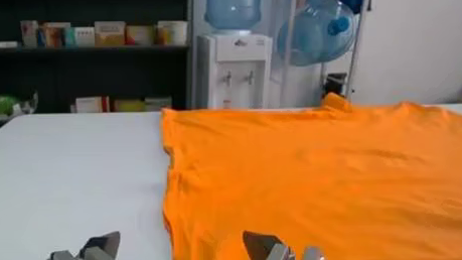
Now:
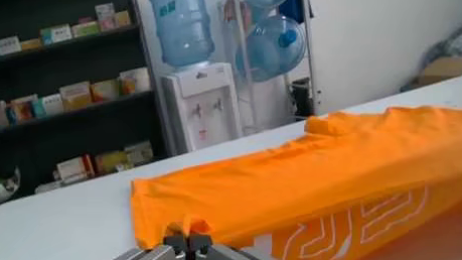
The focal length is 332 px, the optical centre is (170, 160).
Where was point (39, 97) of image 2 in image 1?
[73, 26]
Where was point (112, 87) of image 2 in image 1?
[147, 33]
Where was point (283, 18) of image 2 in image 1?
[339, 4]
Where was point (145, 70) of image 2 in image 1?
[184, 24]
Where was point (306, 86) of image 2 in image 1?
[341, 81]
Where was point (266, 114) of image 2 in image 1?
[293, 100]
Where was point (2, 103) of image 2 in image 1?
[34, 23]
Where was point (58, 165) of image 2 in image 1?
[77, 100]
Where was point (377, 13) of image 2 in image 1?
[438, 23]
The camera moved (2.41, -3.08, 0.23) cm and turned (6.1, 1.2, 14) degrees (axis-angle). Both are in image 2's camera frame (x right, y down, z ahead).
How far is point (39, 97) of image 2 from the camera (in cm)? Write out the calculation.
Match in image 1: (73, 26)
Lens distortion: small
With the camera's turn undone = (73, 26) rotated by (-6.1, -1.2, -14) degrees = (44, 92)
Shift in x = 44 - 39 = 5 px, too small to triangulate
Estimated depth ≈ 179.9 cm
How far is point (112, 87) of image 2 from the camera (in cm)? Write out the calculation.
Match in image 1: (147, 33)
Lens distortion: small
With the camera's turn undone = (147, 33) rotated by (-6.1, -1.2, -14) degrees = (116, 81)
Shift in y = 81 - 87 = -6 px, too small to triangulate
Estimated depth ≈ 175.4 cm
